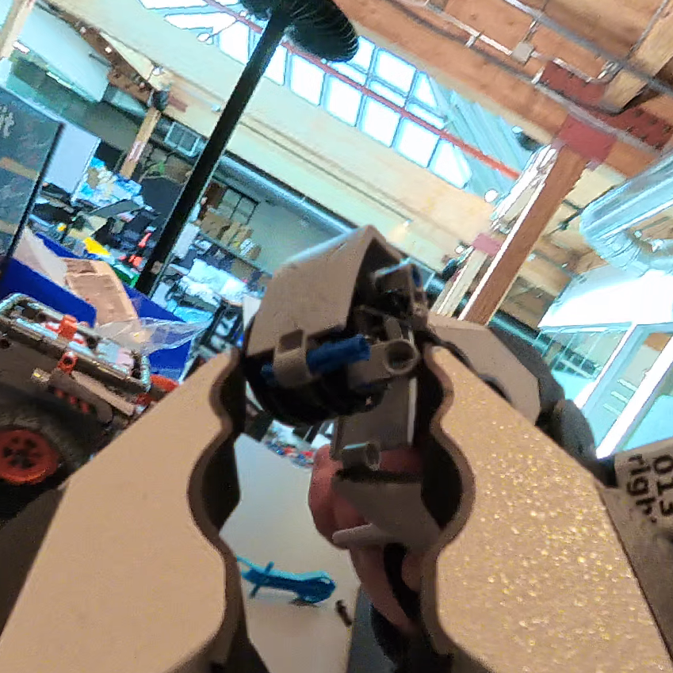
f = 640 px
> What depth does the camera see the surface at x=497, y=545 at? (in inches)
3.2
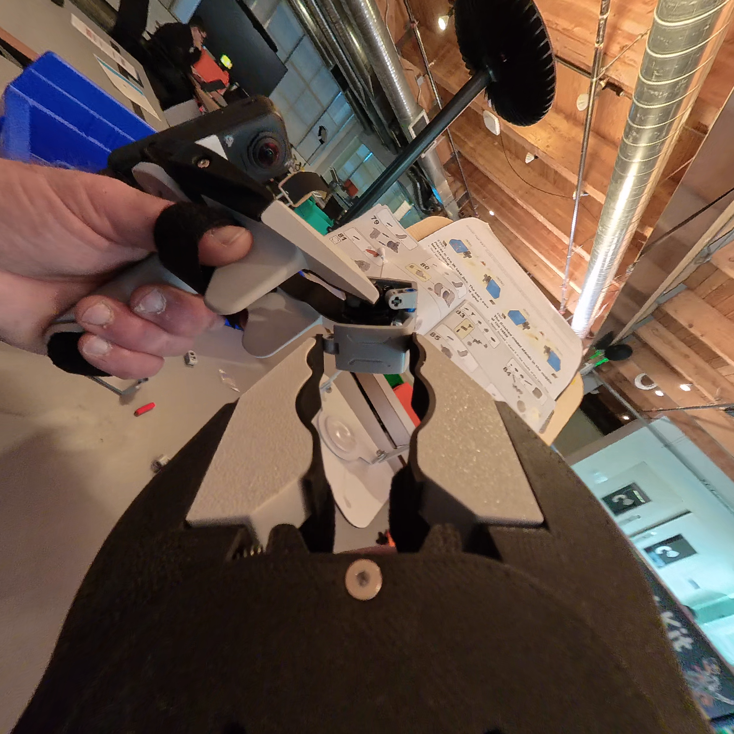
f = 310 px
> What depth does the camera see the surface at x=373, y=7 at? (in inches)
134.7
